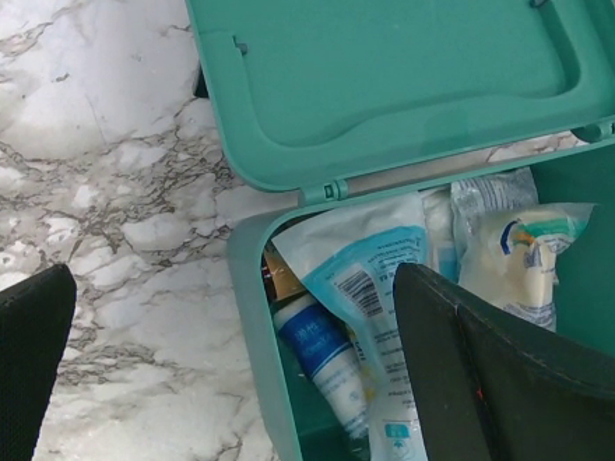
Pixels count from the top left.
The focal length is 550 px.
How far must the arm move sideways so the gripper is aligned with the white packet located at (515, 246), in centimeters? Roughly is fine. 14cm to the right
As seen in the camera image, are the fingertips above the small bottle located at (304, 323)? yes
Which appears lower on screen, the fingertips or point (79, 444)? point (79, 444)
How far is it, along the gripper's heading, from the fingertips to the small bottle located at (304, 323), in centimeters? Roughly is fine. 7cm
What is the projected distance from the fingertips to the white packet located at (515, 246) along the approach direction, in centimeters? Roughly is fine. 8cm
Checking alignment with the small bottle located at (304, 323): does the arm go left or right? right
